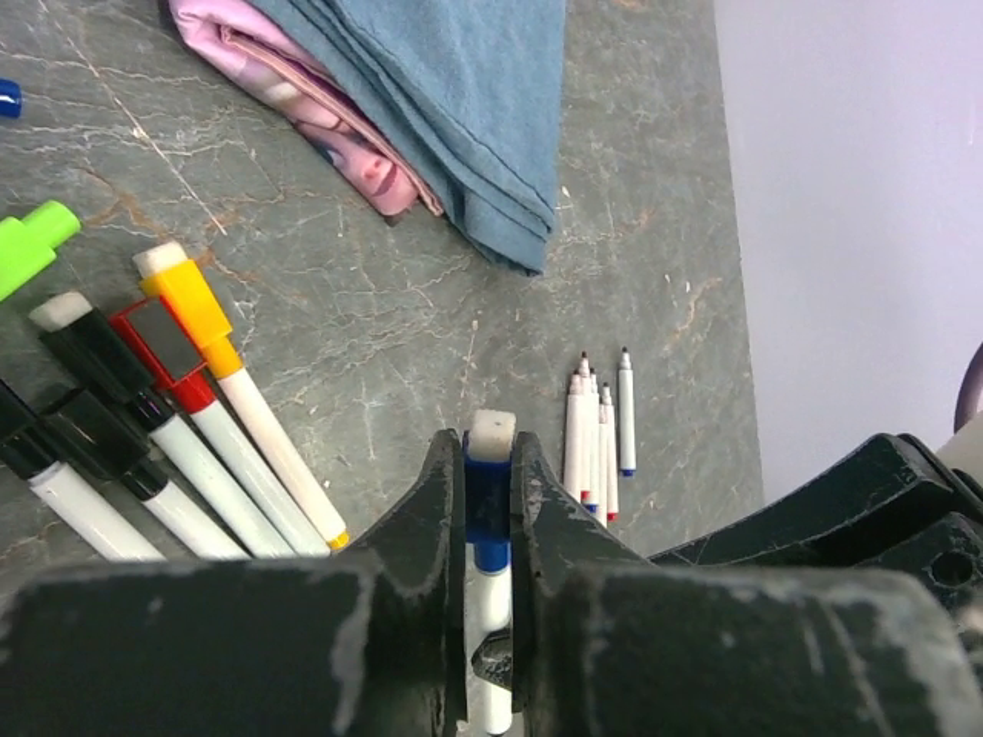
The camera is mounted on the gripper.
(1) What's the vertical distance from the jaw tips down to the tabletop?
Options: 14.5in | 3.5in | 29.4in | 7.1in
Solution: 3.5in
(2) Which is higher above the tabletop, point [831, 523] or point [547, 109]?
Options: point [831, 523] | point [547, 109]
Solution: point [831, 523]
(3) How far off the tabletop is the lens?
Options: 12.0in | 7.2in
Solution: 7.2in
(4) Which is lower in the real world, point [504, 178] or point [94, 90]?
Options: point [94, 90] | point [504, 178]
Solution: point [94, 90]
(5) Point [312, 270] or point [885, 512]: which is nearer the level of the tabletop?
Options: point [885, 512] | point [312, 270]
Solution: point [312, 270]
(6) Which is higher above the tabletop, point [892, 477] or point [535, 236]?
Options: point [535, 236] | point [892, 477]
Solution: point [892, 477]
